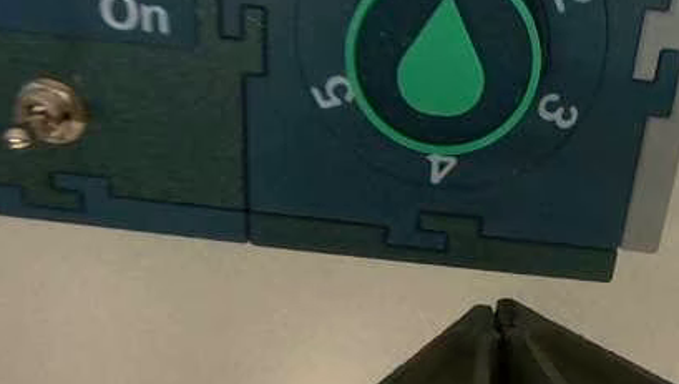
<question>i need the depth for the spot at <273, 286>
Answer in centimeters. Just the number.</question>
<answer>31.0</answer>
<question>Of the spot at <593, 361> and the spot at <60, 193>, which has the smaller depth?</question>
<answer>spot at <593, 361></answer>
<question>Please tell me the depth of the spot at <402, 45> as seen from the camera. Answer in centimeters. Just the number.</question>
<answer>14.9</answer>
